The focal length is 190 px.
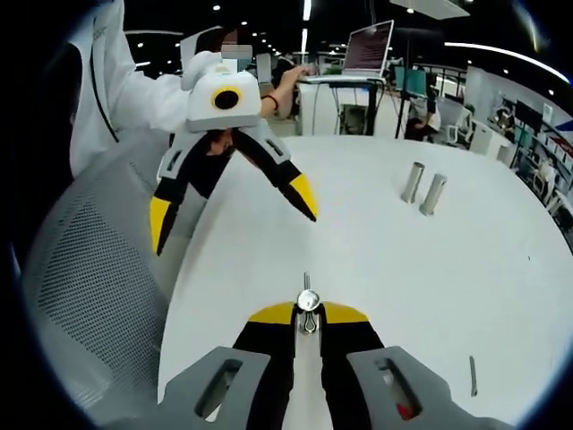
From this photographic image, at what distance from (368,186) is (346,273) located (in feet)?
0.56

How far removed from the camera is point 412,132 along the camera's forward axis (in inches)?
69.44

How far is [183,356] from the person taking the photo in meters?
0.12

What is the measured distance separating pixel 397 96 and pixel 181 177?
213.9cm

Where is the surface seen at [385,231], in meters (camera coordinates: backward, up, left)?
(-0.226, -0.016, -0.112)

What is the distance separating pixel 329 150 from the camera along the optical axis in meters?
0.41

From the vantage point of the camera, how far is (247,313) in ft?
0.52

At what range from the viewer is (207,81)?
0.385 ft

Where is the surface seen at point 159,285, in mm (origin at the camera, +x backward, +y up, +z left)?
(-183, -84, 176)

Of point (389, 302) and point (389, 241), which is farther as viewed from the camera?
point (389, 241)

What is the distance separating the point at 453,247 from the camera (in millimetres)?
195

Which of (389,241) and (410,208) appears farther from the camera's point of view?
(410,208)

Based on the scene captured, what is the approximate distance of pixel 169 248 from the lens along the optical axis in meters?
0.21

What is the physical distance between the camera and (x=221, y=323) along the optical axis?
0.490 feet

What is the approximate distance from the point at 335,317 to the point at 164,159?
19.5 centimetres

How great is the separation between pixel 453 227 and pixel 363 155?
248 mm

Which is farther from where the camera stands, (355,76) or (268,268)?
(355,76)
